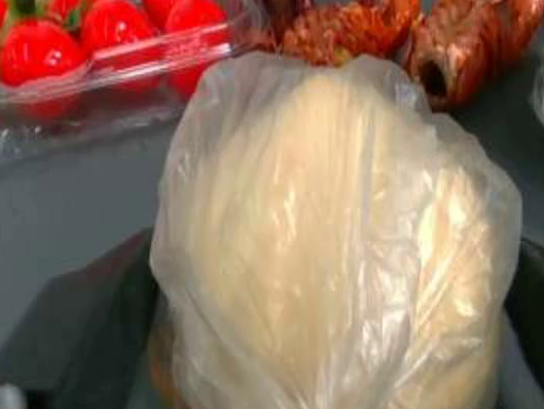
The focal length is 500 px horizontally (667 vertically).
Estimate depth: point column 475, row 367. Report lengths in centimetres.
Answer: 9.5 centimetres
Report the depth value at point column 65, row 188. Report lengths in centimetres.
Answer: 18.2 centimetres
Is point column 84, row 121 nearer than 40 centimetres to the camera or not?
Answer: yes
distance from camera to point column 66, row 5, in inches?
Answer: 8.0 inches
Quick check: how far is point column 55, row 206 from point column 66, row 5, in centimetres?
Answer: 6.7 centimetres
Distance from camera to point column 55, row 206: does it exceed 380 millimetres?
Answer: no
